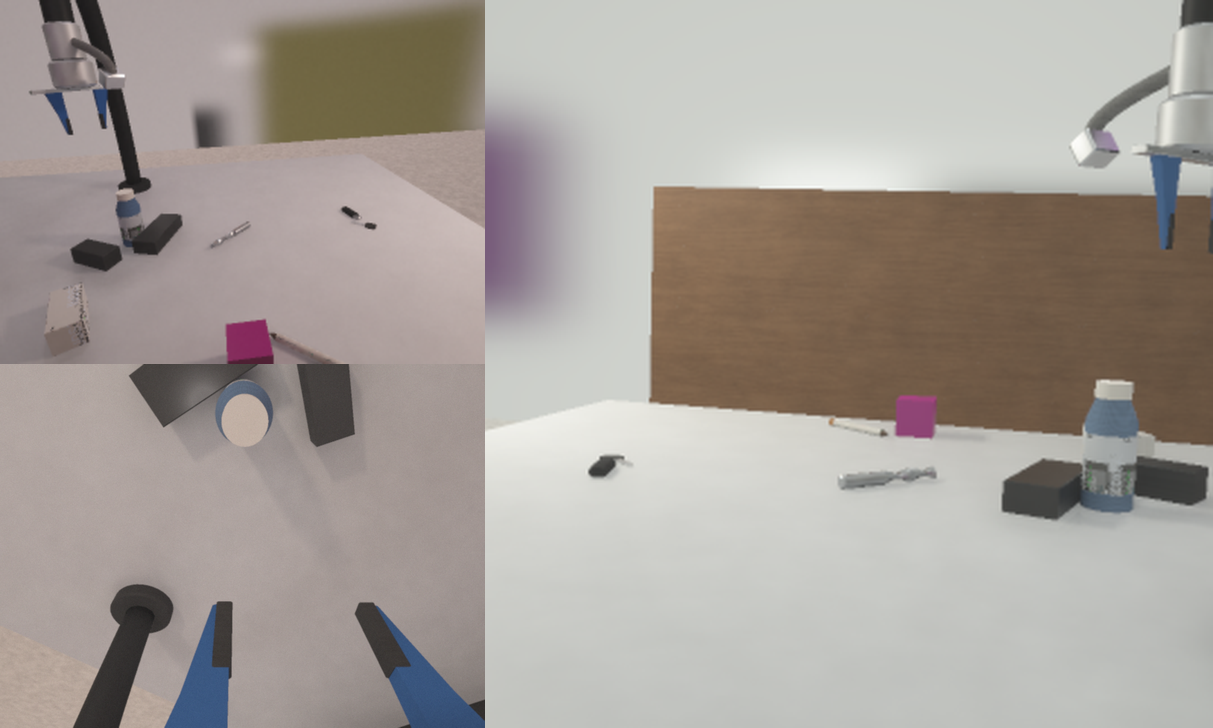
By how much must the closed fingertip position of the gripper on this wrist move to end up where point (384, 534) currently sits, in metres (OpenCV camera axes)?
(0.165, -0.040, 0.235)

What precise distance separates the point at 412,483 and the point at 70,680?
2623mm

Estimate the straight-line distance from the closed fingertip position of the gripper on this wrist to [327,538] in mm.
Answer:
256

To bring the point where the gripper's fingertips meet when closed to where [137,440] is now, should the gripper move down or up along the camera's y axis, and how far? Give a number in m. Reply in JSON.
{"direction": "up", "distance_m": 0.135}

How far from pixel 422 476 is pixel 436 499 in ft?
0.13

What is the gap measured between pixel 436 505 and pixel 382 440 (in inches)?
4.59

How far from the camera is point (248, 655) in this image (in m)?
0.48

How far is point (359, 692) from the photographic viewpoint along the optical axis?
0.56 meters

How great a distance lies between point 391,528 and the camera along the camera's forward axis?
33.4 cm

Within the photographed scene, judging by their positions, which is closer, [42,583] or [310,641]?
[42,583]

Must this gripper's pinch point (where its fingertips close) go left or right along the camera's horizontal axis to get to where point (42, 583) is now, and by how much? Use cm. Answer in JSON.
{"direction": "left", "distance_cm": 31.4}

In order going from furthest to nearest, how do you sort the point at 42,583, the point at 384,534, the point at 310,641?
the point at 310,641 > the point at 42,583 > the point at 384,534

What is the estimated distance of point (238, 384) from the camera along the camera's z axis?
179 millimetres

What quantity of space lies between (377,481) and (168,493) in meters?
0.24

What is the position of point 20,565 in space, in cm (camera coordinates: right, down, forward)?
(-30.8, 2.7, 36.1)

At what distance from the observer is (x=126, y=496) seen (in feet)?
1.00

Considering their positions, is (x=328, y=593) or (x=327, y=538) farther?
(x=328, y=593)

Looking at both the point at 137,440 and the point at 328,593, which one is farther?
the point at 328,593

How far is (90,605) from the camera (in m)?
0.41

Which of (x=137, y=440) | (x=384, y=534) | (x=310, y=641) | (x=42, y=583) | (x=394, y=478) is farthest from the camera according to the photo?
(x=310, y=641)

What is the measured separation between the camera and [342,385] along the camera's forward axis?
0.22 metres

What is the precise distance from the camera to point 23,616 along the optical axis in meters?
0.42

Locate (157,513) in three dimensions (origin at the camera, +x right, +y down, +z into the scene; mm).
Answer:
(-105, -39, 319)

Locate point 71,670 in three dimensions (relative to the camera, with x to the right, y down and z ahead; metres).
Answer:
(-1.312, 0.951, 1.991)

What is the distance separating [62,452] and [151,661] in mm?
384

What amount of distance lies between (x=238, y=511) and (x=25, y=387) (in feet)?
0.78

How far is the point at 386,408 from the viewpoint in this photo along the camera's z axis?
0.26 metres
